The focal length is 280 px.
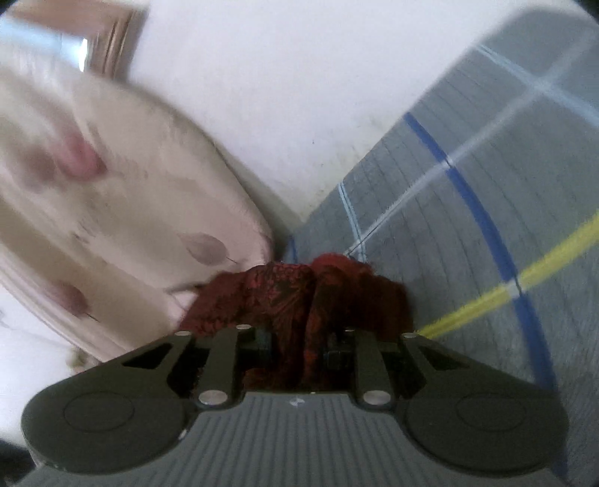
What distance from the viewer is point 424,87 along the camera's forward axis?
0.743 ft

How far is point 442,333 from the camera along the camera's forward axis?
0.437ft

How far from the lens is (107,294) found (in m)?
0.601

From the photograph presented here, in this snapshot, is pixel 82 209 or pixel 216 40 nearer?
pixel 216 40

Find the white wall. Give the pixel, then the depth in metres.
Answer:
(281, 75), 0.252 metres

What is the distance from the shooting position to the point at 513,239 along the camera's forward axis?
11.4cm

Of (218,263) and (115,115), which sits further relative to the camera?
(218,263)

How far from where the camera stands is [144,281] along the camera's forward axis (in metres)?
0.458

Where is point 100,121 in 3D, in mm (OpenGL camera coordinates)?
(-265, 176, -285)

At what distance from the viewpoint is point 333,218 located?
11.96 inches

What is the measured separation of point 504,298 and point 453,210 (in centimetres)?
7.4

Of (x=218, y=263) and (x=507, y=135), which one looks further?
(x=218, y=263)

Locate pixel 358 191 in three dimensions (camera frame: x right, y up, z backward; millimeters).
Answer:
(66, 59, -277)

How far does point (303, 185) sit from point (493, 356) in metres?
0.305

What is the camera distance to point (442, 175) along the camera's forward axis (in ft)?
0.597

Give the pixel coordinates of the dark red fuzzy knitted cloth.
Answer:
[300,296]

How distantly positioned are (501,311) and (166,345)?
0.143 meters

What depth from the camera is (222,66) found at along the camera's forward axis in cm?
25.1

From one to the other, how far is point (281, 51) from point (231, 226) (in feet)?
0.885
